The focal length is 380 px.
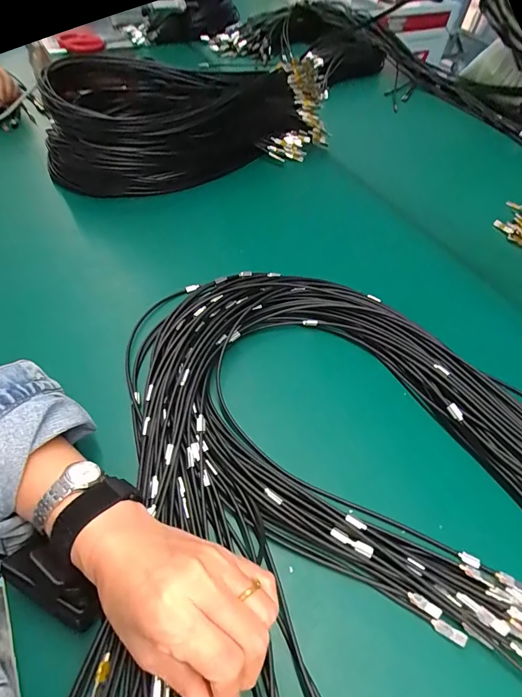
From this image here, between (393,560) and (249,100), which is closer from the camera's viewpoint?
(393,560)

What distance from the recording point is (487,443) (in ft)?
1.146

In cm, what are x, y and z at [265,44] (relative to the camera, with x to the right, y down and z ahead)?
(1.4, -84.8, 105.1)

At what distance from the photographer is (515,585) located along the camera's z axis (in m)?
0.297

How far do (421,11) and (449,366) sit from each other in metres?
2.052

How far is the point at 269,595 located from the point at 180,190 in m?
0.608

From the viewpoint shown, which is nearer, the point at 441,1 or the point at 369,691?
the point at 369,691

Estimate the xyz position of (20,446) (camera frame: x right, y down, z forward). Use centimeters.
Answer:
(-16.9, 6.9, 26.4)

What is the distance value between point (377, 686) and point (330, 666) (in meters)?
0.034

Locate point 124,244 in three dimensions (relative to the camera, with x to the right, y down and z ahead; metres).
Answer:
(-0.274, -0.209, 0.754)

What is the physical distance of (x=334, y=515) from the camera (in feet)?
1.003

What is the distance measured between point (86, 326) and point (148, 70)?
66.2cm

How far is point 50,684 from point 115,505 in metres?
0.135

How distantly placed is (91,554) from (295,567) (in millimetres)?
157

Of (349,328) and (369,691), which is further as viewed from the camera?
(349,328)

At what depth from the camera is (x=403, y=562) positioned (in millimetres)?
288

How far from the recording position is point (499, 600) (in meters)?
0.274

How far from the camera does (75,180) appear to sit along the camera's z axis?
0.600 meters

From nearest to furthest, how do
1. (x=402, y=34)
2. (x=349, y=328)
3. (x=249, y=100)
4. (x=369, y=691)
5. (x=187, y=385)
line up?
(x=369, y=691) < (x=187, y=385) < (x=349, y=328) < (x=249, y=100) < (x=402, y=34)

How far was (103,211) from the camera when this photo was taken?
2.109 ft

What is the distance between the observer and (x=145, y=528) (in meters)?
0.247

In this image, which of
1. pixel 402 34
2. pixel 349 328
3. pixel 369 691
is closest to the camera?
pixel 369 691

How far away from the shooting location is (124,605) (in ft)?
0.659
